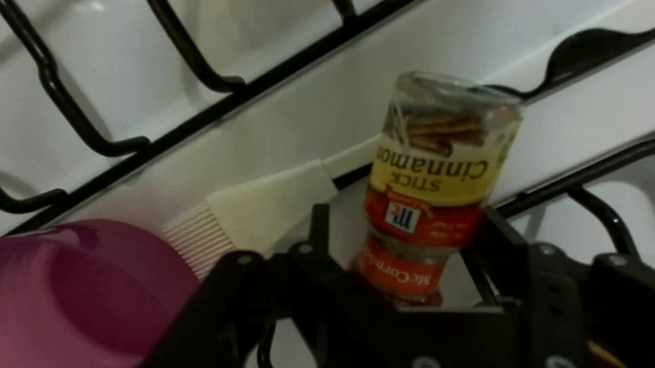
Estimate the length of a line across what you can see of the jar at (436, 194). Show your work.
Real span ≈ 4.6 cm
Endpoints: (370, 173), (482, 209)
Span in the image = √((482 - 370)² + (209 - 173)²) = 118 px
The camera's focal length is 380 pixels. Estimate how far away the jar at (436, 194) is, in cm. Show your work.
Distance = focal length × real span / span in the image = 380 × 4.6 / 118 = 14.8 cm
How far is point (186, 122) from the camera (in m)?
0.192
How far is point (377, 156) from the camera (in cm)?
15.6
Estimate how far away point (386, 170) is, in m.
0.150
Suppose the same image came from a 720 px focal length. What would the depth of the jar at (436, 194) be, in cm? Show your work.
Distance = focal length × real span / span in the image = 720 × 4.6 / 118 = 28.1 cm
